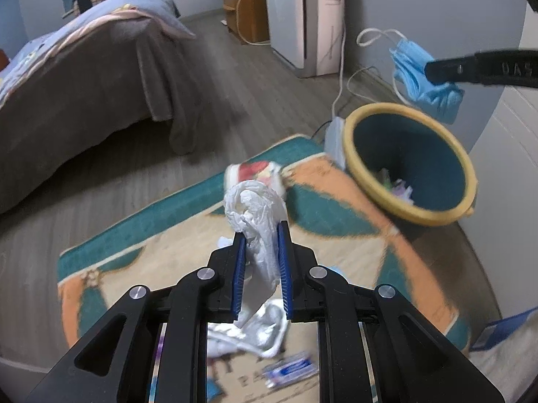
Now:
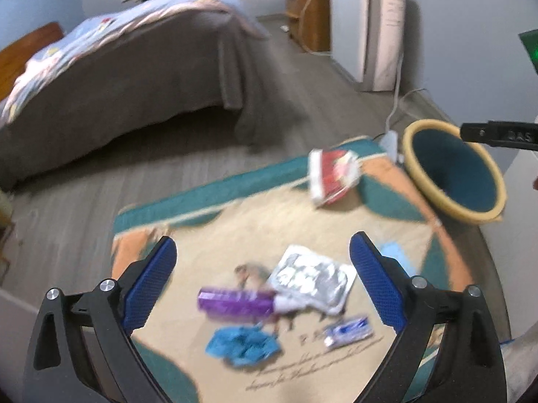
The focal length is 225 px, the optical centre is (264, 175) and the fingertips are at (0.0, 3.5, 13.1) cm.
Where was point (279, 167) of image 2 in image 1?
[199, 188]
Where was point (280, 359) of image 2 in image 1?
[225, 400]
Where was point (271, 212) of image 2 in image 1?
[191, 244]
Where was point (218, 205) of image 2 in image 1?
[140, 241]
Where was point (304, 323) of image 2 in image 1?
[241, 365]
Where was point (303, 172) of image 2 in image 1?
[220, 194]
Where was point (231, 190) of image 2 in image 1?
[150, 223]
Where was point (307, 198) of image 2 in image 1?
[227, 224]
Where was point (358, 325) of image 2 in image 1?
[301, 365]
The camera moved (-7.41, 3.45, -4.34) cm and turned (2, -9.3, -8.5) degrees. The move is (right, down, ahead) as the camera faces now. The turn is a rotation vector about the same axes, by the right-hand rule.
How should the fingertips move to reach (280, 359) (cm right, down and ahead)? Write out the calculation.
In image 1: (225, 400)
Lens distortion: too large to triangulate
Depth by eye ≈ 19.3 cm
Right of the camera ≈ 1.9 cm
Down from the camera ≈ 21.2 cm
Offset = (right, down, depth) - fingertips = (1.9, 21.2, 19.3) - (0.0, 3.5, 13.1) = (1.9, 17.7, 6.2) cm
Between the fingers? no
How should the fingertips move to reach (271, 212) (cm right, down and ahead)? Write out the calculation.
In image 1: (191, 244)
Lens distortion: too large to triangulate
Depth by eye ≈ 32.8 cm
Right of the camera ≈ 1.0 cm
Down from the camera ≈ 5.6 cm
Offset = (right, down, depth) - fingertips = (1.0, 5.6, 32.8) - (0.0, 3.5, 13.1) = (1.0, 2.1, 19.7) cm
Between the fingers? no
